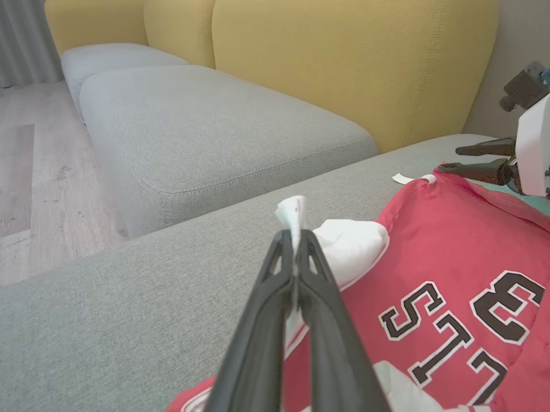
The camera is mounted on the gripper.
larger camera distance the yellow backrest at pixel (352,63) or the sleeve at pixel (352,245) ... the yellow backrest
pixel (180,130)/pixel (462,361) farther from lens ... pixel (180,130)
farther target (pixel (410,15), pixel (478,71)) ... pixel (478,71)
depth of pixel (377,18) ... 64.4cm
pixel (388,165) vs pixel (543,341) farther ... pixel (388,165)
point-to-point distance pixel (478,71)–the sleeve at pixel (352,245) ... 79.9cm
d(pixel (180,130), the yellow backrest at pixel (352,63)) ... 47.4cm
